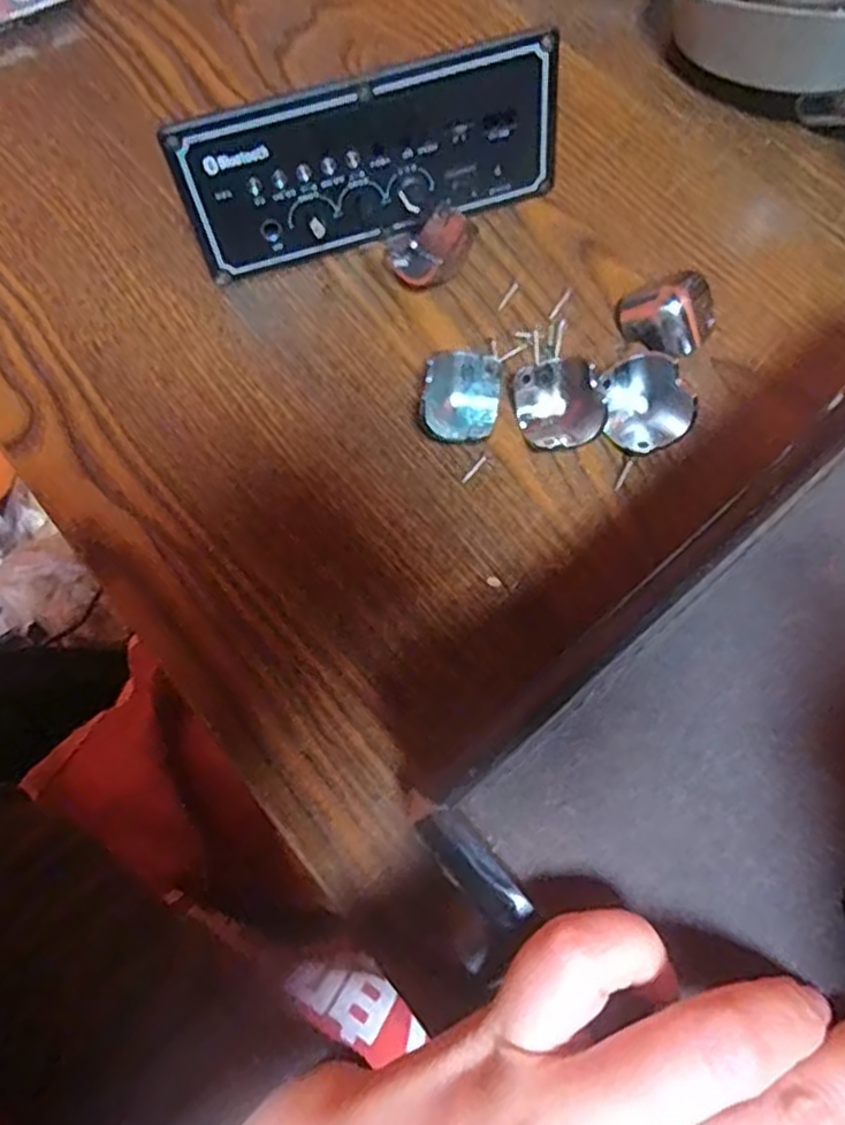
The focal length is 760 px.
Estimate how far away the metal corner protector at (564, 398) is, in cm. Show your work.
Endpoints: (512, 404), (605, 404)
Actual size ≈ 3.6 cm
Apparent size = 605 − 512 = 93 px
Distance = focal length × actual size / apparent size = 760 × 3.6 / 93 = 29.4 cm
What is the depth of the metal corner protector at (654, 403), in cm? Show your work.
Endpoints: (647, 351), (647, 455)
Actual size ≈ 3.9 cm
Apparent size = 455 − 351 = 104 px
Distance = focal length × actual size / apparent size = 760 × 3.9 / 104 = 28.5 cm
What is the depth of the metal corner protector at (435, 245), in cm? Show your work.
Endpoints: (393, 274), (474, 226)
Actual size ≈ 3.9 cm
Apparent size = √((474 − 393)² + (274 − 226)²) = 94 px
Distance = focal length × actual size / apparent size = 760 × 3.9 / 94 = 31.5 cm
